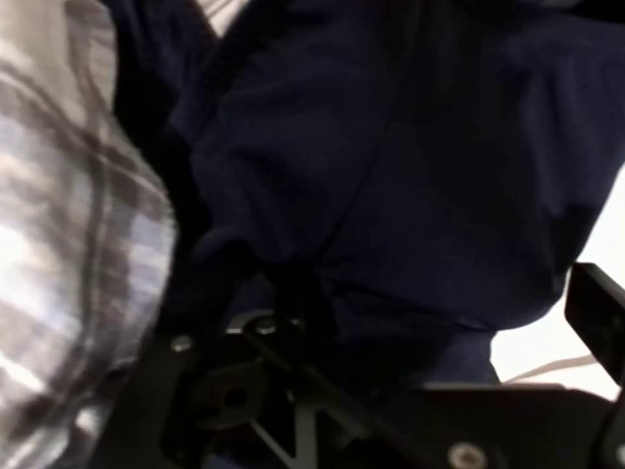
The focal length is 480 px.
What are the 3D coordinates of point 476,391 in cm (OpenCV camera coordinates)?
(3.3, 3.2, 9.5)

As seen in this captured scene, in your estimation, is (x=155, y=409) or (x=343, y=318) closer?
(x=155, y=409)

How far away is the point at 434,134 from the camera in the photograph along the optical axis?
15.4 cm

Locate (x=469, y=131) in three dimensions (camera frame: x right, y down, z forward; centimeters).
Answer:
(5.1, -3.4, 15.3)

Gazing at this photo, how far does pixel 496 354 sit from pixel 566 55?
16.7 centimetres

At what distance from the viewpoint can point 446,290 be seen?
0.163m

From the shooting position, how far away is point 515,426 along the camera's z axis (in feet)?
0.275

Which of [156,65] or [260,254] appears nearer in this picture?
[260,254]

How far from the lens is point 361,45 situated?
0.493 feet

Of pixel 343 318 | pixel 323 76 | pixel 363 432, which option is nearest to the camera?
pixel 363 432

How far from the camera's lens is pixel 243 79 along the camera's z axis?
159 millimetres

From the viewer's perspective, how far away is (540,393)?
9.2 centimetres

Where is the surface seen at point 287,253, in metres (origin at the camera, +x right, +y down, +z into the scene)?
(-0.008, 0.006, 0.162)

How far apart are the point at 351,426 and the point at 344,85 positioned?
107 mm

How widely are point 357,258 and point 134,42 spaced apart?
0.376 ft

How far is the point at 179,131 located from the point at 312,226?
0.055m

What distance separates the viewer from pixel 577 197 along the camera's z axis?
158 millimetres

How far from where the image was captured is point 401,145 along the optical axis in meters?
0.155

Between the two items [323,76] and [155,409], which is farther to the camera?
[323,76]

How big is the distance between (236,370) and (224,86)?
94 millimetres

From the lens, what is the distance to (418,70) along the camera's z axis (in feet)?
0.493

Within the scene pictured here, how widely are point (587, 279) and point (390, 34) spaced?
98 mm

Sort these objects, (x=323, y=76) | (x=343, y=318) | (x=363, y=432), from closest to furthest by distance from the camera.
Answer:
(x=363, y=432) → (x=323, y=76) → (x=343, y=318)
